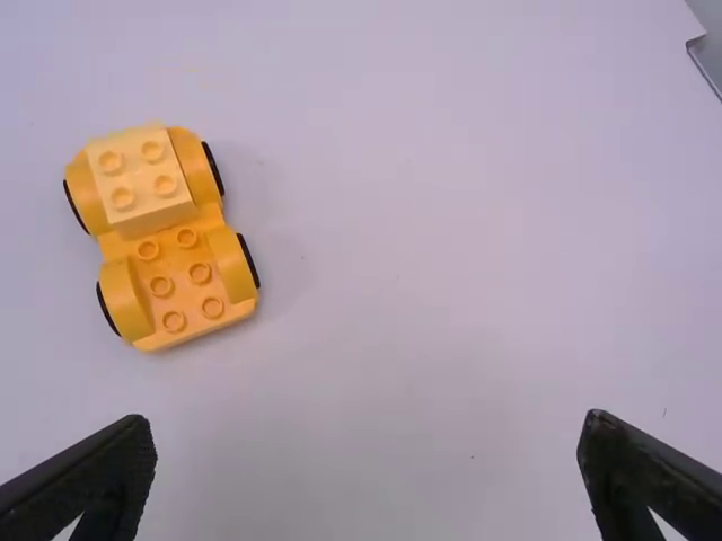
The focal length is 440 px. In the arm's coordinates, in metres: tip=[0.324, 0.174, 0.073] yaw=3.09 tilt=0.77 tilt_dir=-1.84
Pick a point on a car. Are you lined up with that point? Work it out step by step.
Car: at (178, 281)
Going straight down, the gripper lands at: (316, 424)
Offset right in the picture ≈ -0.061 m
Offset up in the picture ≈ 0.057 m
Picture right, in the arm's axes = (cos(yaw), sin(yaw)) = (cos(3.09), sin(3.09)) = (-0.999, 0.052)
Picture up, in the arm's axes = (-sin(yaw), cos(yaw)) = (-0.052, -0.999)
Move = offset right · picture right + offset up · picture up = -0.061 · (-0.999, 0.052) + 0.057 · (-0.052, -0.999) = (0.058, -0.060) m
Target = tip + move = (0.324, 0.174) + (0.058, -0.060) = (0.382, 0.114) m
Distance to move = √(0.058² + (-0.060)²) = 0.083 m
Lined up (within 0.02 m)? 0.083 ≥ 0.02, so no
